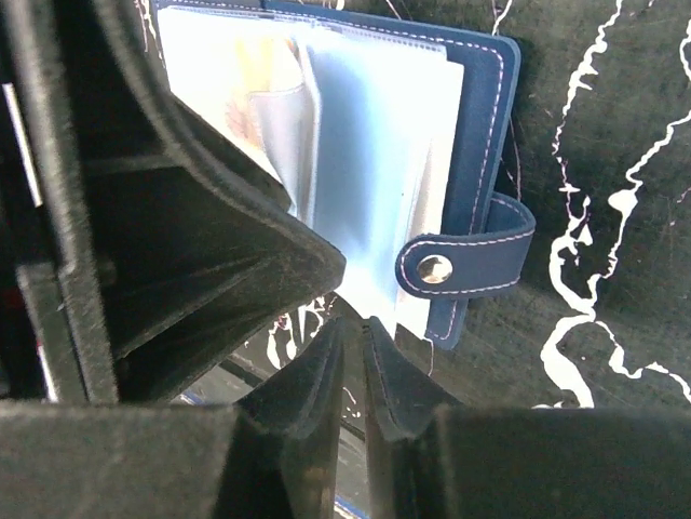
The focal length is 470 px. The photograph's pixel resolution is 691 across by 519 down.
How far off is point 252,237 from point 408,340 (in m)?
0.113

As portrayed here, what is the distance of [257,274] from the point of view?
0.126 m

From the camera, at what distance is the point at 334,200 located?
173 millimetres

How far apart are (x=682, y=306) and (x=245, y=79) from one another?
16.9 cm

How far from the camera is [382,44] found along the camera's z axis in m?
0.139

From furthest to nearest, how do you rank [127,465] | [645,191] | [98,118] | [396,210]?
[396,210], [645,191], [98,118], [127,465]

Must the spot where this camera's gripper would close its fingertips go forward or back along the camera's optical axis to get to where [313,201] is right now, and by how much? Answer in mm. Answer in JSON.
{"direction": "forward", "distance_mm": 32}

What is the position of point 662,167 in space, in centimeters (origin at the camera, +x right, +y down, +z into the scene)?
(8.5, -2.5, 12.2)

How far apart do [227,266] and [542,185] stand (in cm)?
9.7

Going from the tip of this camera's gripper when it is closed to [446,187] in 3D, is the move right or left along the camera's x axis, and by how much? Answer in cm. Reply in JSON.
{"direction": "right", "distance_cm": 2.9}

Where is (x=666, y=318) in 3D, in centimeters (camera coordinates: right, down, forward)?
(9.8, 1.8, 13.9)

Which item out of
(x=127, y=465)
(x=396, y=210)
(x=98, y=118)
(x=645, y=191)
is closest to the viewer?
(x=127, y=465)

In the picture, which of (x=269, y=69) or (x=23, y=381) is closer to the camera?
(x=23, y=381)

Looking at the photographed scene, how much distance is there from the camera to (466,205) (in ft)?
0.469

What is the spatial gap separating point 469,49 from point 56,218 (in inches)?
4.20

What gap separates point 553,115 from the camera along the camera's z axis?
13.2 cm

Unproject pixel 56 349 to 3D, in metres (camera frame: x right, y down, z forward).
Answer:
(-0.052, 0.016, 0.084)

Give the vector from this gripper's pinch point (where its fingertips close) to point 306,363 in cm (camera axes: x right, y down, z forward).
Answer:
(-1.0, 0.2, -4.7)

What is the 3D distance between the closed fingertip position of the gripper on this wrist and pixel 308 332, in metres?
0.108

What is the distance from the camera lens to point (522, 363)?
0.179m

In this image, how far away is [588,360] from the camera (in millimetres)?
162

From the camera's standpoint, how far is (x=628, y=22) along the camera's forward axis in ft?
0.369

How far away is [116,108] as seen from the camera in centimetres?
7.8

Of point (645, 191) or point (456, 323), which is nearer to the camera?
point (645, 191)

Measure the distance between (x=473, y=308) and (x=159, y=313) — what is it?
11.9 centimetres

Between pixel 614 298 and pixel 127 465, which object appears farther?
pixel 614 298

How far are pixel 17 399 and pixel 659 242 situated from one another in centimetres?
16.2
